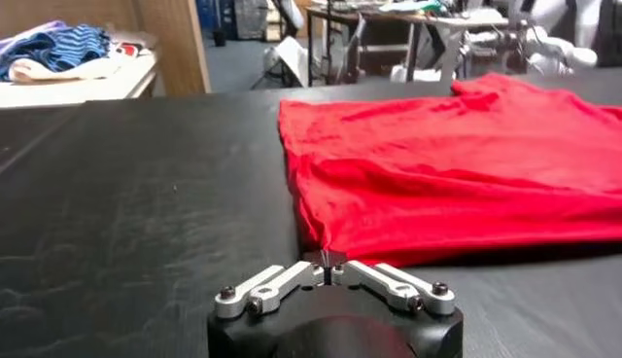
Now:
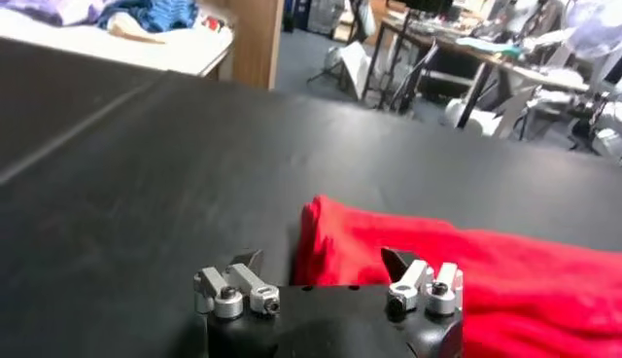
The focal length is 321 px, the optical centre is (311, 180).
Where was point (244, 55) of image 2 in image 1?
[173, 74]
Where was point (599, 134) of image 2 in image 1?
[529, 60]
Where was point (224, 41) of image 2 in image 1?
[147, 63]
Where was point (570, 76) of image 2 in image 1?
[490, 13]
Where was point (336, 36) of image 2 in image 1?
[269, 37]
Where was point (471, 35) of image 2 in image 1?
[394, 1]
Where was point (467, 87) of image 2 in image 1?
[405, 51]
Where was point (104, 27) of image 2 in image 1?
[6, 79]
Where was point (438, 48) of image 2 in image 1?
[366, 21]
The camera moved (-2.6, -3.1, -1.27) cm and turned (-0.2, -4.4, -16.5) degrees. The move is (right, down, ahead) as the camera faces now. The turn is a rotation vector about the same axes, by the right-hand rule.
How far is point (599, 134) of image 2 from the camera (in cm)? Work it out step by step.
Match in image 1: (529, 60)
Lens distortion: small
Corrected for the turn = (529, 60) rotated by (0.2, 4.4, 16.5) degrees = (595, 126)
Disparity in y = 126 − 134 = -8 px, too small to triangulate
Estimated depth ≈ 167.6 cm
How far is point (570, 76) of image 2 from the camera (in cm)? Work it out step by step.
Match in image 1: (490, 13)
Lens distortion: small
Corrected for the turn = (490, 13) rotated by (0.2, 4.4, 16.5) degrees = (567, 67)
Disparity in y = 67 − 76 = -9 px, too small to triangulate
Estimated depth ≈ 148.0 cm
